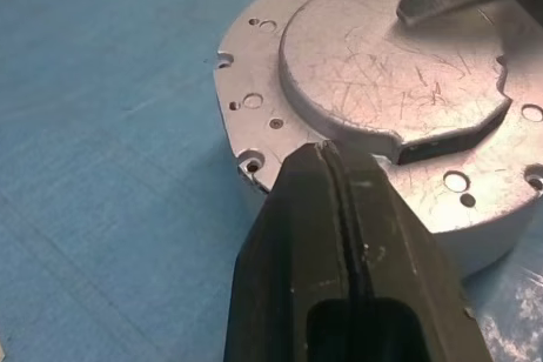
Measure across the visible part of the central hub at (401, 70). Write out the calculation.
True size ≈ 5.8 cm
Edge pixels: (285, 28), (505, 109)
Size in the image = √((505 - 285)² + (109 - 28)²) = 234 px
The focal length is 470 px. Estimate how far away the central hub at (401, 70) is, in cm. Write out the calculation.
Distance = focal length × true size / size in the image = 470 × 5.8 / 234 = 11.6 cm
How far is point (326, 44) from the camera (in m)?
0.121
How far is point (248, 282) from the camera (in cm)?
6.3
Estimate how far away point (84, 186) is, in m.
0.157
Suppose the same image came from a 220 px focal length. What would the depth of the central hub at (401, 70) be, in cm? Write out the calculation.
Distance = focal length × true size / size in the image = 220 × 5.8 / 234 = 5.5 cm
